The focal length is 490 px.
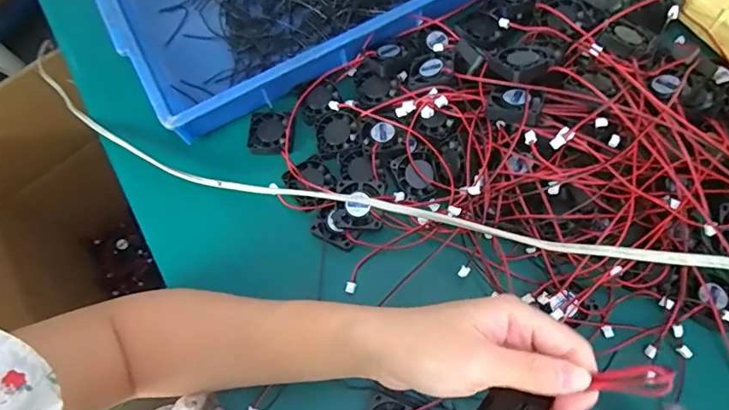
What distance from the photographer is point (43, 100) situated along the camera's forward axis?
797 mm

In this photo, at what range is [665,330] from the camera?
0.35 meters

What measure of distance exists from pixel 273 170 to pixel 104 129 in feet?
0.59

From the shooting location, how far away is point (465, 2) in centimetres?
46.8

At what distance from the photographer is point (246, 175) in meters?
0.44

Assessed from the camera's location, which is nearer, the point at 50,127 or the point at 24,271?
the point at 50,127

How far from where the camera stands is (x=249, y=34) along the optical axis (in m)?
0.50

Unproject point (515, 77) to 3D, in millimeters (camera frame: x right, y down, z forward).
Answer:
(118, -99, 379)

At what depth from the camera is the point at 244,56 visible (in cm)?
48.7

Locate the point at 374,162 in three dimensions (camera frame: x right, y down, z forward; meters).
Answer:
(0.009, -0.037, 0.424)

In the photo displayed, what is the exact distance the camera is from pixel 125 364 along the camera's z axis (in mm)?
336

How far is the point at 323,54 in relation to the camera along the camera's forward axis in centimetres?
44.8

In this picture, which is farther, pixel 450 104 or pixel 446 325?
pixel 450 104

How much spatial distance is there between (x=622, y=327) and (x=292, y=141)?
31.5 cm

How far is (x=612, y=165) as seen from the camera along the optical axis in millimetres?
343

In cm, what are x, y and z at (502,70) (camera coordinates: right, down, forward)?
(11.1, -10.8, 39.1)

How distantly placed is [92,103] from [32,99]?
14.67 inches

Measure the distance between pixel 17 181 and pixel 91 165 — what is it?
128 mm

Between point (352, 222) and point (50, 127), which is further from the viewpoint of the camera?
point (50, 127)

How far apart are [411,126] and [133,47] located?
278 mm

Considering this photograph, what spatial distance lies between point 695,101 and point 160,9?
52.0 cm

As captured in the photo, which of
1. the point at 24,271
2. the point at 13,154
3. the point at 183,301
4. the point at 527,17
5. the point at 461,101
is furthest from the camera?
the point at 24,271

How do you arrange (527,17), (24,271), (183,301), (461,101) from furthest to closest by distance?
1. (24,271)
2. (527,17)
3. (461,101)
4. (183,301)
